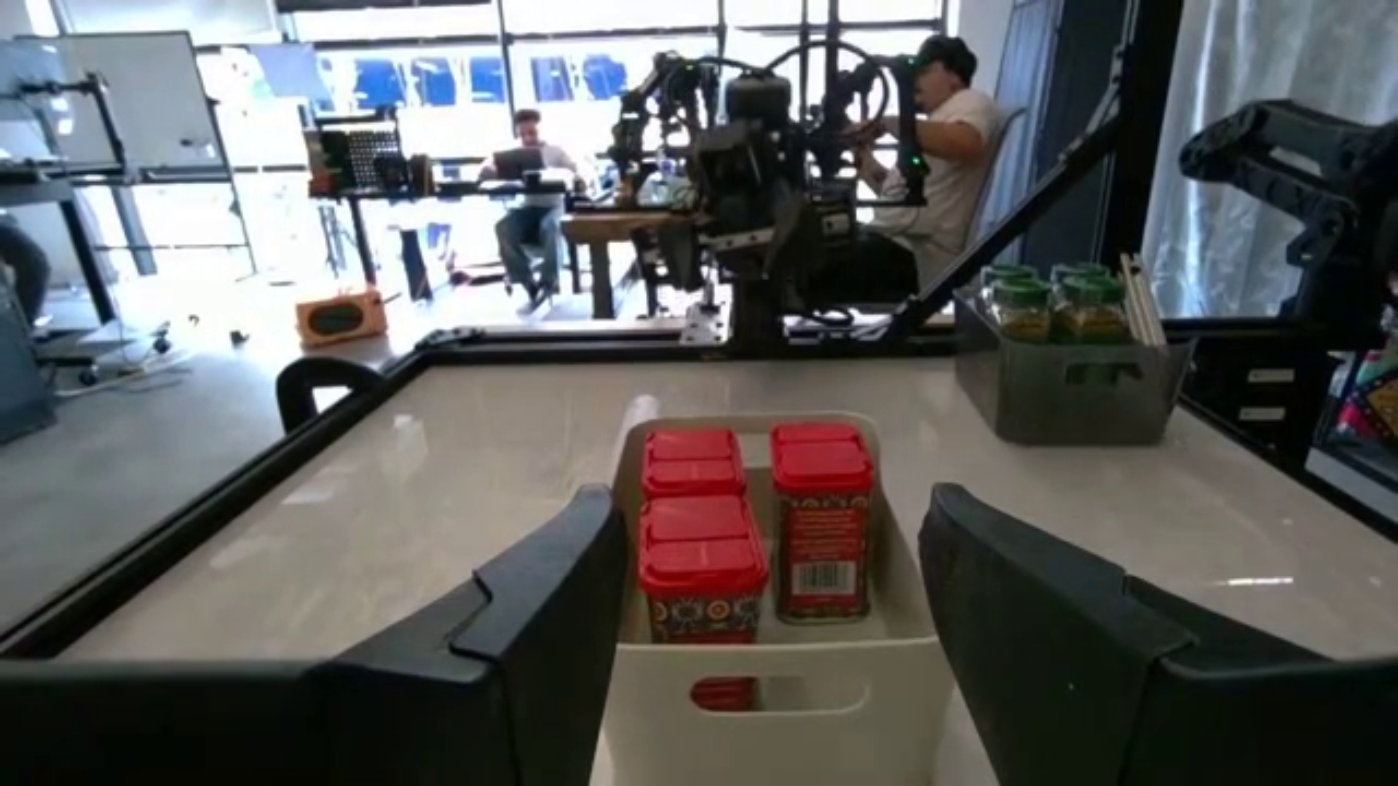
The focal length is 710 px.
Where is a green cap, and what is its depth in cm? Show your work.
Pixel: (1088, 291)
Opposite edges: (1062, 290), (1123, 290)
Size in the image = 1123 - 1062 = 61 px
True size ~ 4.6 cm
Distance from the camera = focal length * true size / size in the image = 710 * 4.6 / 61 = 53.5 cm
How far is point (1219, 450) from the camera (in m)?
0.531
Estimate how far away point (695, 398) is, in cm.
65.6
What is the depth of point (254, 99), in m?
3.216
